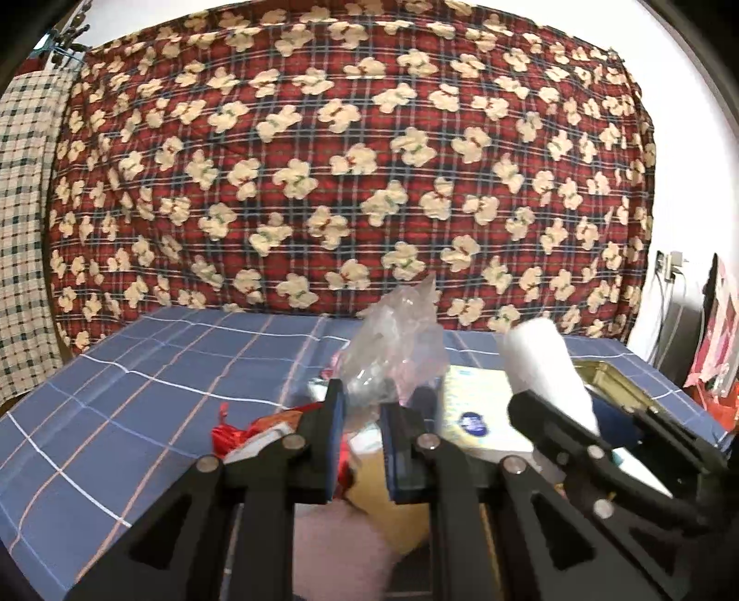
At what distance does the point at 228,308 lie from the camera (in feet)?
1.758

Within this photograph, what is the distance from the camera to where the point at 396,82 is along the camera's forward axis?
1.259ft

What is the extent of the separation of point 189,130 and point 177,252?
0.249 metres

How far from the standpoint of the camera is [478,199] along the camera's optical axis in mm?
454

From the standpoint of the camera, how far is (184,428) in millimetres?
219

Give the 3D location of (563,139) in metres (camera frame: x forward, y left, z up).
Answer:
(0.407, -0.440, 0.385)

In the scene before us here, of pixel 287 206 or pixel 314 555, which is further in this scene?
pixel 287 206

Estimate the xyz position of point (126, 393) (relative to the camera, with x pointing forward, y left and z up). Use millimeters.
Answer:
(238, 277, -91)

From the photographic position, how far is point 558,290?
0.527 m

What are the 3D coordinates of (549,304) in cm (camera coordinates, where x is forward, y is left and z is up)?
(54.0, -42.7, 2.6)

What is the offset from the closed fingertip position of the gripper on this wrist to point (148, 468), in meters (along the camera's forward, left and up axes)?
(0.031, 0.179, -0.093)

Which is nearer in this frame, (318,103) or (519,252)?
(318,103)

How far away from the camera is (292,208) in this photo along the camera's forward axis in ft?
1.455

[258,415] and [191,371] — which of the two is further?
[191,371]

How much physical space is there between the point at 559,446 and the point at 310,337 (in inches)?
15.92

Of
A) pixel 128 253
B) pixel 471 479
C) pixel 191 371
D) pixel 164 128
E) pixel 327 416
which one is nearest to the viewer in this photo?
pixel 471 479

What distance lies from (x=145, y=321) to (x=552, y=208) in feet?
2.802

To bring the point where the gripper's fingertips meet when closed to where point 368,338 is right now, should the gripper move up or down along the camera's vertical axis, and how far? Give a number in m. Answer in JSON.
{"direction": "up", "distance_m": 0.026}

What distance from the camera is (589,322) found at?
552 mm

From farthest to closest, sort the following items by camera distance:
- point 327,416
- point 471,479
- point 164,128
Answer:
point 164,128, point 327,416, point 471,479

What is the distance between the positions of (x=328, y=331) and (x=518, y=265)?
40.2 centimetres

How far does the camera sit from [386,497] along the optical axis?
134mm

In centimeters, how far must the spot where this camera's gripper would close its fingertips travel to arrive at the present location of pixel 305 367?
24.0

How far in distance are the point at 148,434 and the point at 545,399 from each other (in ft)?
1.015

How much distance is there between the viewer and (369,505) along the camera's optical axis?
13.6cm

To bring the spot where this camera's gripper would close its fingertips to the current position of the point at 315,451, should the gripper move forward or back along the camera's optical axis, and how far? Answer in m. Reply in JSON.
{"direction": "back", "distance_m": 0.054}

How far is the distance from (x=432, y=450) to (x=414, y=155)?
468mm
